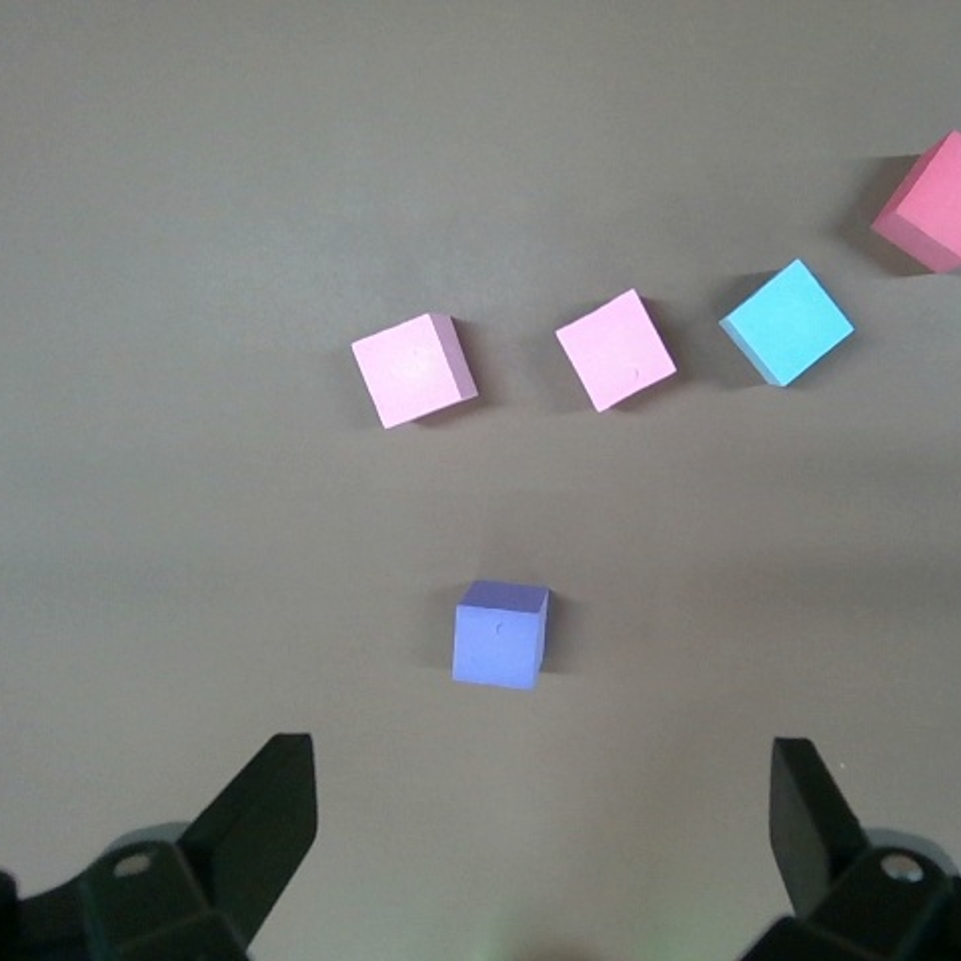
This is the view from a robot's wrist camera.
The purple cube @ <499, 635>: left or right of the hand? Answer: Left.
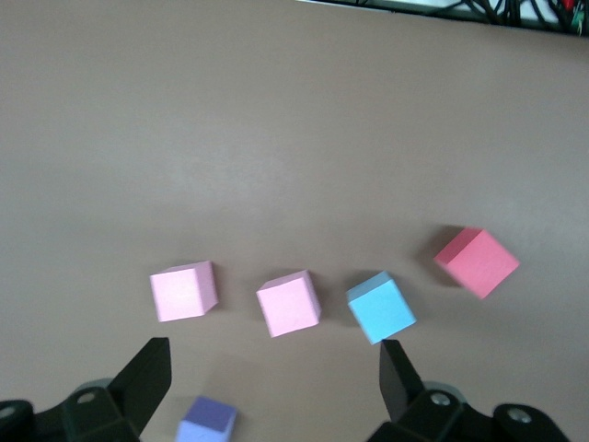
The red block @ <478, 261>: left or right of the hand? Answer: Right.
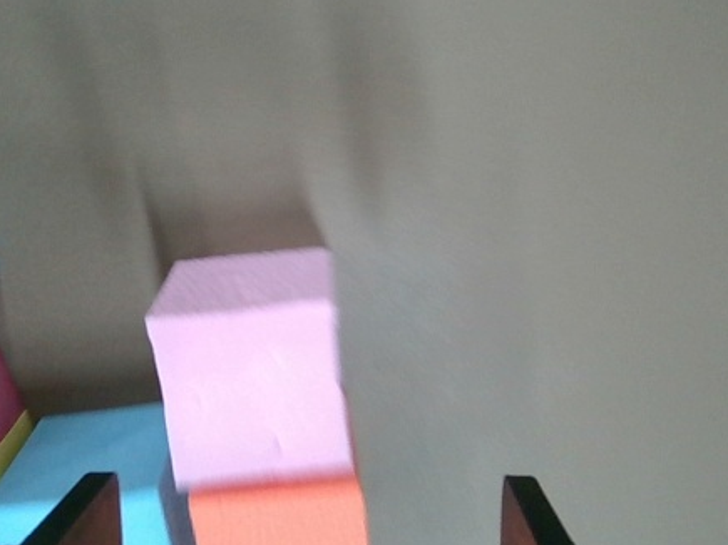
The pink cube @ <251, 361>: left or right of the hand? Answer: Left.
